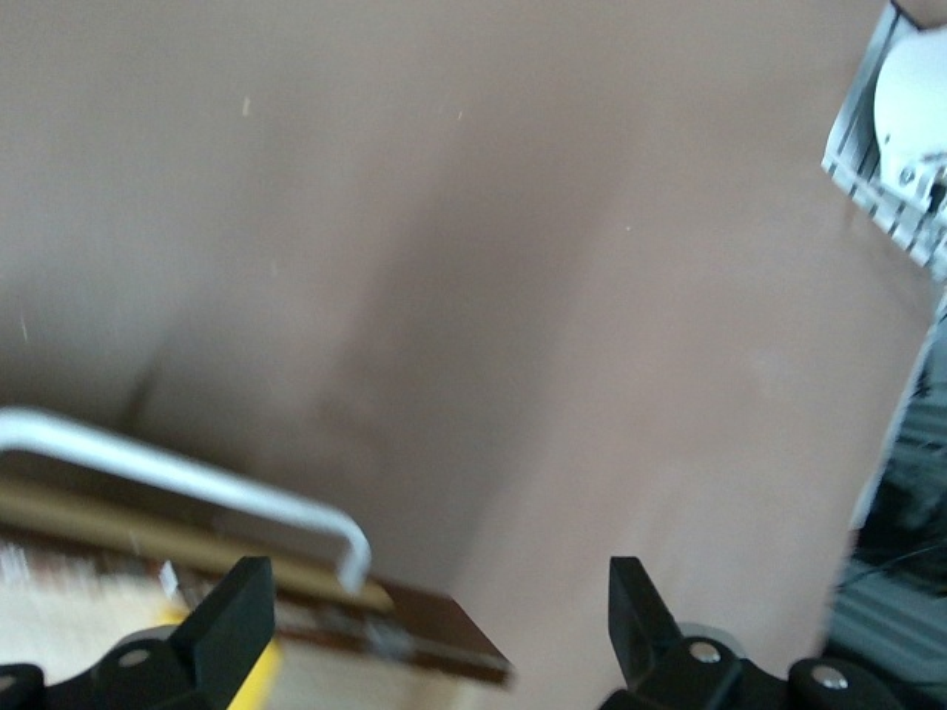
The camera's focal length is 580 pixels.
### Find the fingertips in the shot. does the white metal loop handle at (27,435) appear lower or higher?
higher

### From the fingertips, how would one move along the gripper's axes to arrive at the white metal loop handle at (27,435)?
0.246 metres to the left, 0.006 metres up, 0.159 metres forward

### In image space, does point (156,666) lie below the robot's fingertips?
yes

